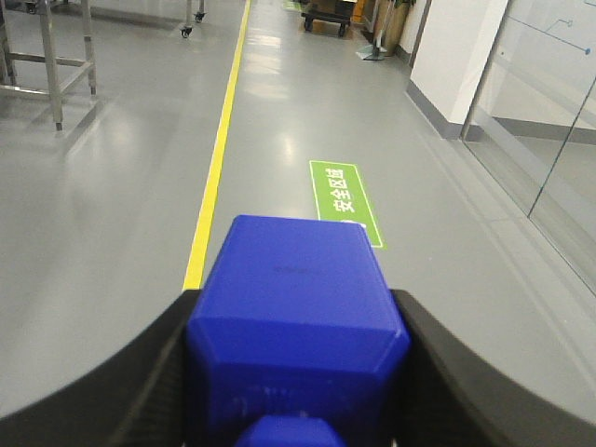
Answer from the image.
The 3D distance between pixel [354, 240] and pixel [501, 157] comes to 2.8 m.
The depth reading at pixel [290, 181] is 2.3 m.
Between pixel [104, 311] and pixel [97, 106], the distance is 1.7 m.
